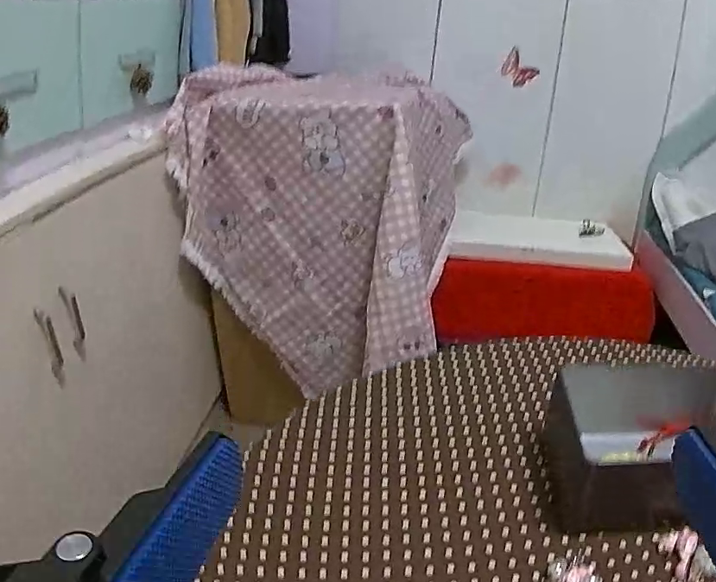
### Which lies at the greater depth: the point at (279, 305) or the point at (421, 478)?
The point at (279, 305)

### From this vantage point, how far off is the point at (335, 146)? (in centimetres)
100.5 cm

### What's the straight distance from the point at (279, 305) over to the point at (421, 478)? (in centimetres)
85.3 cm

